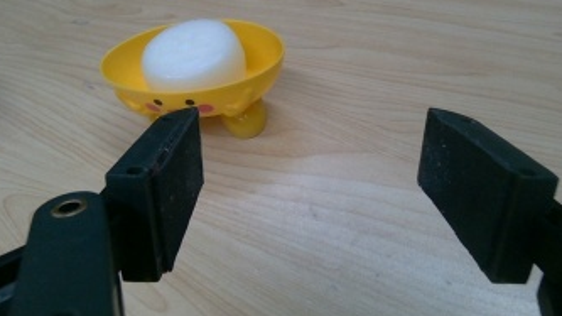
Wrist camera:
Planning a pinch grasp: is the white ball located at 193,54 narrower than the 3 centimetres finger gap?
no
